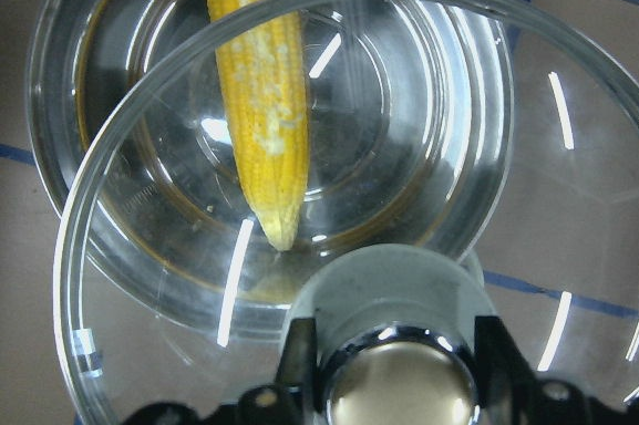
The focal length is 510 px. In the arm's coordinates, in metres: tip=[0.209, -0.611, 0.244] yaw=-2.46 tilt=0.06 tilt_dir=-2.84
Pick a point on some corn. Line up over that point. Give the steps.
Corn: at (261, 79)
Going straight down, the gripper lands at: (394, 346)
Gap right in the picture ≈ -0.055 m
Gap up in the picture ≈ 0.088 m
Picture right, in the arm's axes = (cos(yaw), sin(yaw)) = (cos(-2.46), sin(-2.46)) = (-0.777, -0.630)
Picture up, in the arm's axes = (-sin(yaw), cos(yaw)) = (0.630, -0.777)
Move = gap right · picture right + gap up · picture up = -0.055 · (-0.777, -0.630) + 0.088 · (0.630, -0.777) = (0.098, -0.034) m
Target = tip + move = (0.209, -0.611) + (0.098, -0.034) = (0.307, -0.645) m
Distance to move = √(0.098² + (-0.034)²) = 0.104 m
Lined up before the move (within 0.02 m)? 0.104 ≥ 0.02, so no
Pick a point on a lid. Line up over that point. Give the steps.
Lid: at (552, 178)
Going straight down, the gripper lands at: (394, 346)
Gap right in the picture ≈ 0.156 m
Gap up in the picture ≈ 0.008 m
Picture right, in the arm's axes = (cos(yaw), sin(yaw)) = (cos(-2.46), sin(-2.46)) = (-0.777, -0.630)
Picture up, in the arm's axes = (-sin(yaw), cos(yaw)) = (0.630, -0.777)
Move = gap right · picture right + gap up · picture up = 0.156 · (-0.777, -0.630) + 0.008 · (0.630, -0.777) = (-0.116, -0.104) m
Target = tip + move = (0.209, -0.611) + (-0.116, -0.104) = (0.093, -0.715) m
Distance to move = √((-0.116)² + (-0.104)²) = 0.156 m
Lined up before the move (within 0.02 m)? 0.156 ≥ 0.02, so no
